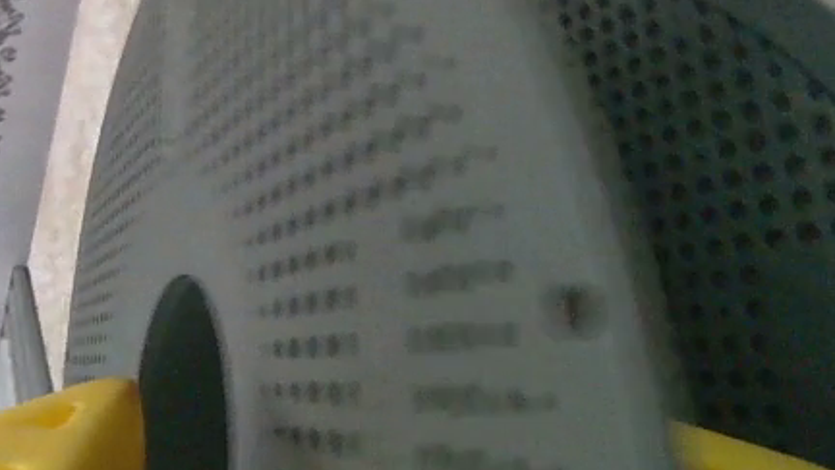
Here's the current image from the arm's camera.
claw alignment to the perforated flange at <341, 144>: Right: 0 cm, then up: 3 cm
